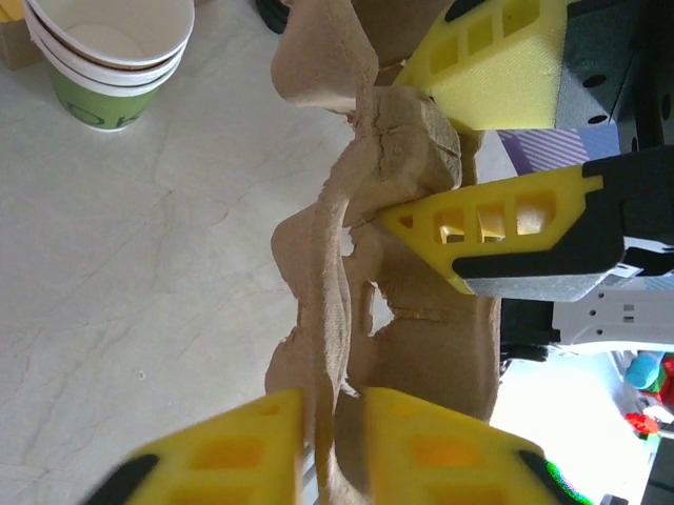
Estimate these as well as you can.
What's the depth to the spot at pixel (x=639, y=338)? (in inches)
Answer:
13.7
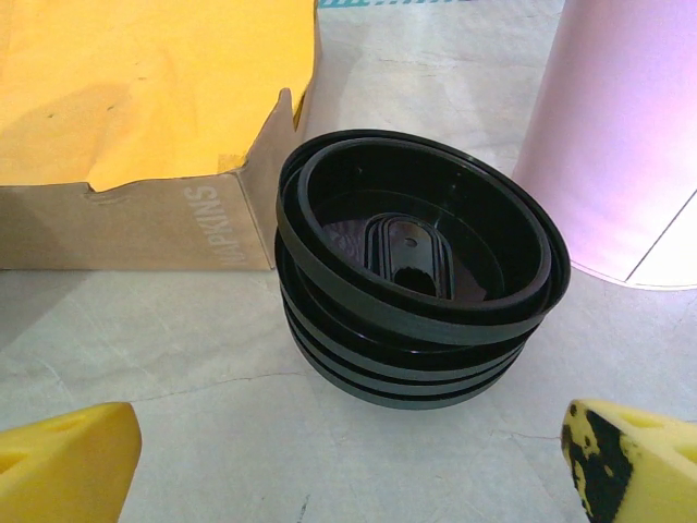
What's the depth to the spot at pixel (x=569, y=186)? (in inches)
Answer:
6.5
